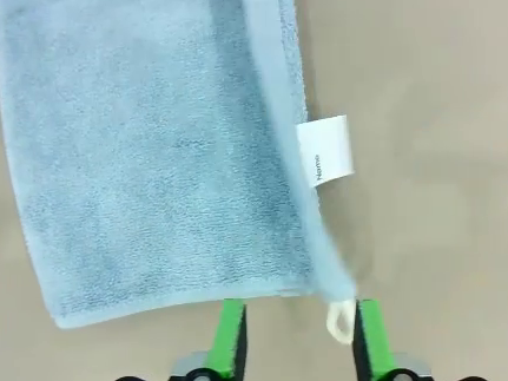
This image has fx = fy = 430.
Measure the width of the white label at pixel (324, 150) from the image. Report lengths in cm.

That'd be about 3 cm.

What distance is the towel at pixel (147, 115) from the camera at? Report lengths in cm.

The towel at pixel (147, 115) sits about 20 cm away.

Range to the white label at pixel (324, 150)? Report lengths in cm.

Approximately 22 cm.

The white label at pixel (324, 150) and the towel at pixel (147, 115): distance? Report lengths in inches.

That's roughly 4 in.

